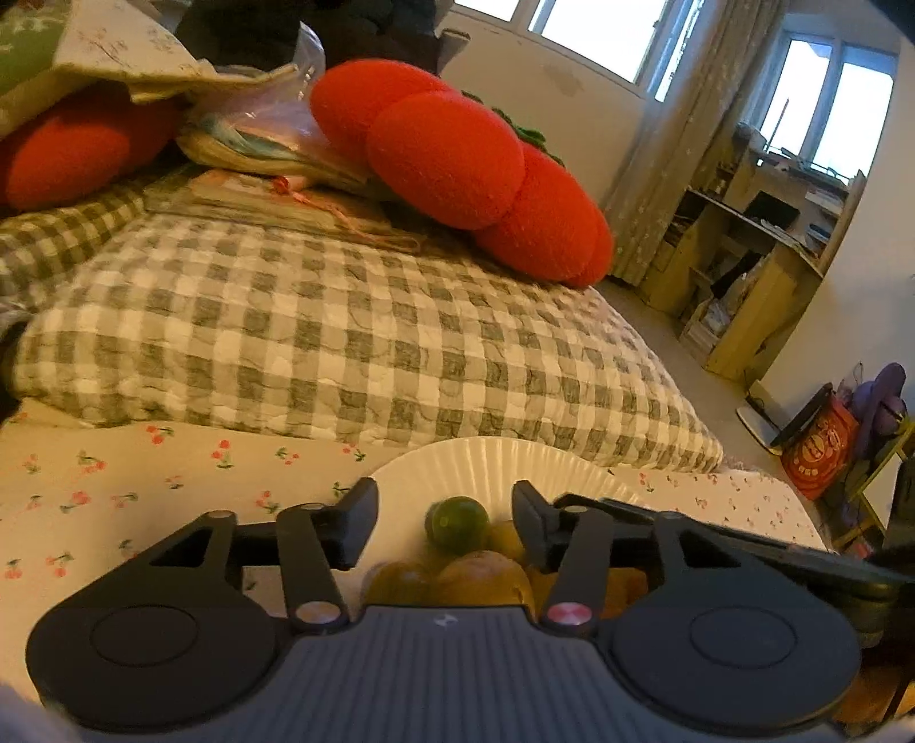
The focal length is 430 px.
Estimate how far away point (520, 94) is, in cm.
170.1
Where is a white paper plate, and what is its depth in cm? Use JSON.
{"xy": [481, 468], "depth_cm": 21.9}
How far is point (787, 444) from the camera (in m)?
1.25
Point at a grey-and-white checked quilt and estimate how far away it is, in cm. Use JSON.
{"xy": [195, 320], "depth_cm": 20.2}
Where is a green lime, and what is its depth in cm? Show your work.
Location: (456, 522)
Edge pixels: (425, 525), (488, 525)
Span in pixels = 488 − 425 = 63 px
True span ≈ 2.8 cm
Distance from the camera = focal length × true span ÷ span in pixels = 430 × 2.8 ÷ 63 = 19.1 cm
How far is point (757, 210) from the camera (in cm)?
171.6
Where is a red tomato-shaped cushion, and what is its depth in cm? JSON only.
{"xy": [443, 151], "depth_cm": 28.3}
